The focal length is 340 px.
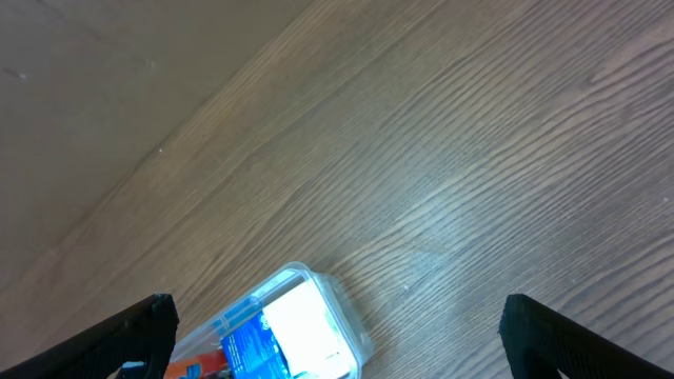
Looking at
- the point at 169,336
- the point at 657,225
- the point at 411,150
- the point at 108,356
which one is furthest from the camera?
the point at 411,150

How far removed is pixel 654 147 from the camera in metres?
0.338

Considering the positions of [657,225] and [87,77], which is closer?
[657,225]

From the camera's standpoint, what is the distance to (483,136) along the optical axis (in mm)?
405

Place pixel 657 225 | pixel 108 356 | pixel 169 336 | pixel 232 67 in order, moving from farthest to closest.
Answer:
pixel 232 67 → pixel 657 225 → pixel 169 336 → pixel 108 356

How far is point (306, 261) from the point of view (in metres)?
0.459

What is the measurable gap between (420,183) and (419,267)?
10.2 cm

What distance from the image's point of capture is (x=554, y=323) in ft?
0.238

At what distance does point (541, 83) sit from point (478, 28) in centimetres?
10.9

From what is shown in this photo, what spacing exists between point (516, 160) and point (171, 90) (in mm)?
514

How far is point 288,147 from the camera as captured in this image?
0.511 meters

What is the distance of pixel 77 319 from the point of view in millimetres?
609

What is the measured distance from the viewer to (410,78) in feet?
1.503

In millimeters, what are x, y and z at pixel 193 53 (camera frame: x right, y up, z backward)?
(-214, 206, -518)

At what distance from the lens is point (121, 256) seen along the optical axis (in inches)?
23.61

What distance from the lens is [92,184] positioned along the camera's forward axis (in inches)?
24.46

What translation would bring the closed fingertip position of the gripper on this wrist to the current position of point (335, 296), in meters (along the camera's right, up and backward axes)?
(0.002, -0.092, -0.305)

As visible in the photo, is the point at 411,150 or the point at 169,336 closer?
the point at 169,336

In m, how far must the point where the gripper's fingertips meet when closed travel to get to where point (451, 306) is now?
0.327

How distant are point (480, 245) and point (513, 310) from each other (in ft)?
1.035

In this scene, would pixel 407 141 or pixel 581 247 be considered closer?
pixel 581 247

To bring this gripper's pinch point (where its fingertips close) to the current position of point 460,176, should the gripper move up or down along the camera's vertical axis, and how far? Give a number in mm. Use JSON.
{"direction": "up", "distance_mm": 49}

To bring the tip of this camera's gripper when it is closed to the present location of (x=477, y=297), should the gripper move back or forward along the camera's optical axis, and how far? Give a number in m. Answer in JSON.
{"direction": "forward", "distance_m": 0.275}

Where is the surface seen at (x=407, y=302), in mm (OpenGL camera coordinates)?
(85, -134, -398)

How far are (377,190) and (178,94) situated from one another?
14.59 inches

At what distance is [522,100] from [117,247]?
67.8cm

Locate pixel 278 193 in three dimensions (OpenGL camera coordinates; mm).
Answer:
(-81, -7, -500)
